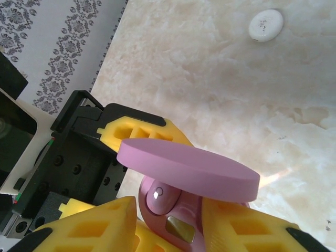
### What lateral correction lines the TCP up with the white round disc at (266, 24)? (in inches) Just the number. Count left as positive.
-5.9

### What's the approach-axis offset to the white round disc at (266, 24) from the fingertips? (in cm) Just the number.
28.0

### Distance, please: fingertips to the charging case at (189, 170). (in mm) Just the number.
36

